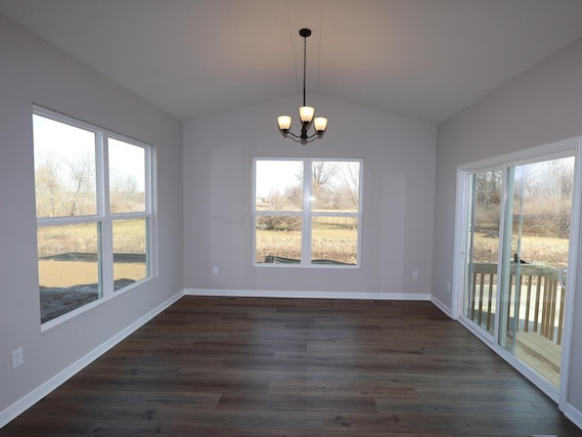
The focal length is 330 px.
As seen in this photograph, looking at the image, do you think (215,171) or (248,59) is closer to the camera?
(248,59)

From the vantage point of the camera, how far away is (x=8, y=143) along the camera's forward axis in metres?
2.29

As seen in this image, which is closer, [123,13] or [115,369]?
[123,13]

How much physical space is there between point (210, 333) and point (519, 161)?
3637mm

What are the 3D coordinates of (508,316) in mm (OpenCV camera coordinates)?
(2137, 961, 3169)

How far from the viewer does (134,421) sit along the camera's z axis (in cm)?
232

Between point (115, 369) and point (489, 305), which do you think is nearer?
point (115, 369)

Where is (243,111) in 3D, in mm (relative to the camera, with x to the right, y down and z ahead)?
(-708, -1634, 5093)

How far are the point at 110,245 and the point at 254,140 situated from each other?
253cm

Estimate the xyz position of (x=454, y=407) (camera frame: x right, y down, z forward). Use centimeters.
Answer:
(121, 140, 241)

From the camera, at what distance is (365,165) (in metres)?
5.03

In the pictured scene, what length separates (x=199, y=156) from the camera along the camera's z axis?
518 cm

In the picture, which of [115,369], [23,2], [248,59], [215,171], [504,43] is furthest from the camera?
[215,171]

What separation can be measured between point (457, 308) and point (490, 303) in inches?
29.3

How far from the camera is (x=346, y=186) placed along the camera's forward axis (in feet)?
16.9

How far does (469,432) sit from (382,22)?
3079 millimetres

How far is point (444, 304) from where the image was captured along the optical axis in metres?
4.57

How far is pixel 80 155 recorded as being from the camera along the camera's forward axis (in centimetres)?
308

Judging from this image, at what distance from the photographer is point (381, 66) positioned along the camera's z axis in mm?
3481

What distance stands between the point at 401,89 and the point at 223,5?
2340 millimetres

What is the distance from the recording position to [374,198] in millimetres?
5051

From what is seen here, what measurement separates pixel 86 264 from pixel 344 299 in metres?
3.45

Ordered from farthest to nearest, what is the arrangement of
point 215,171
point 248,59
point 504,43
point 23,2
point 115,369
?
point 215,171 > point 248,59 > point 115,369 > point 504,43 > point 23,2
